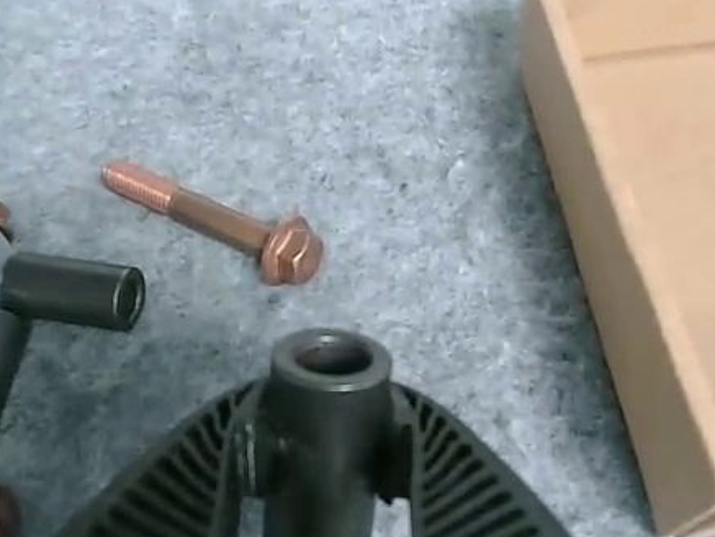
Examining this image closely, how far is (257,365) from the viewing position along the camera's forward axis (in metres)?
0.195

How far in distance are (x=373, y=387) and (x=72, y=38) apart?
8.03 inches

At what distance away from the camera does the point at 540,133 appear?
219 mm

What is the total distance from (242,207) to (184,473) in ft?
0.425

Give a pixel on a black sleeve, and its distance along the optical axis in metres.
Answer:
(323, 475), 0.117 metres

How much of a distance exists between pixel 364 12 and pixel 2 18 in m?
0.130

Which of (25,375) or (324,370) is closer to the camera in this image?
(324,370)

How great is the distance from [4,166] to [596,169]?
0.178 meters

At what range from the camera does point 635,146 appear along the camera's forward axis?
0.728 ft

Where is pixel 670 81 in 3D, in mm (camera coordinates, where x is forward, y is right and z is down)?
(233, 99, -60)

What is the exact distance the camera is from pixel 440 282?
0.669 feet

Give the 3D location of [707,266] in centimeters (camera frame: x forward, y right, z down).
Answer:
(20.1, 9.5, -0.1)

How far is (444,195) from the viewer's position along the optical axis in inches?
8.61

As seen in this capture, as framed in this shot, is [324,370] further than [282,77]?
No

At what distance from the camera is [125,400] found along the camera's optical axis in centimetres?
19.2

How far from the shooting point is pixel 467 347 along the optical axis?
19.4 cm

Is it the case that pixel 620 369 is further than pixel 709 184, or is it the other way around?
pixel 709 184

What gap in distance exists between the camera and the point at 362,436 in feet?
0.381
